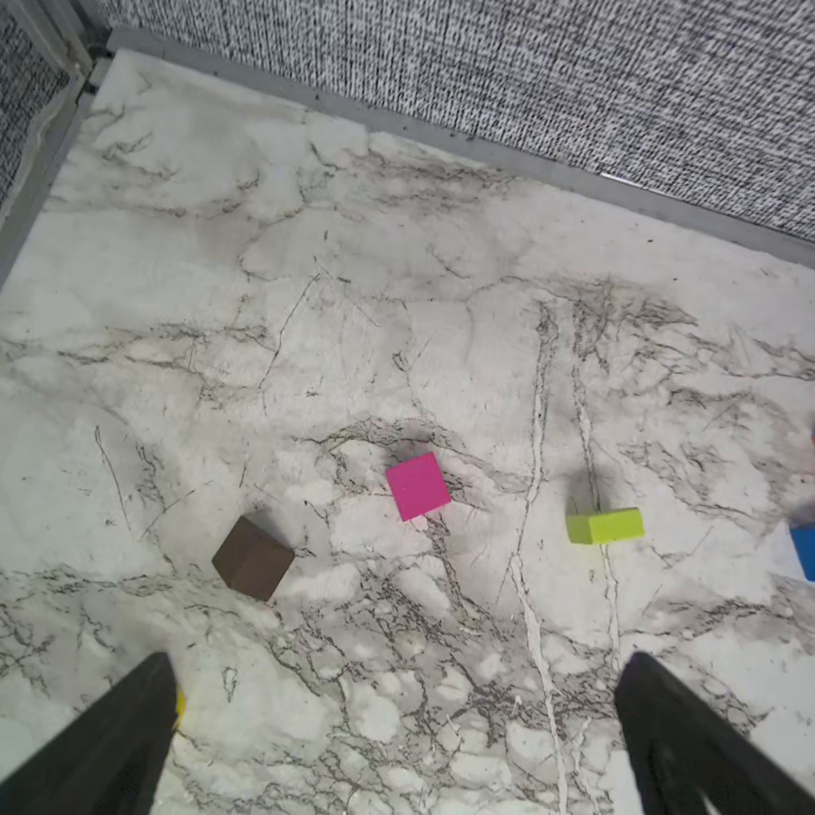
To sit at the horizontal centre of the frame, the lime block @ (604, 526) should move left.
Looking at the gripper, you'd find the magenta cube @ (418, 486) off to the right in this shot.
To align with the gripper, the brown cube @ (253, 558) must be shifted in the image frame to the right.
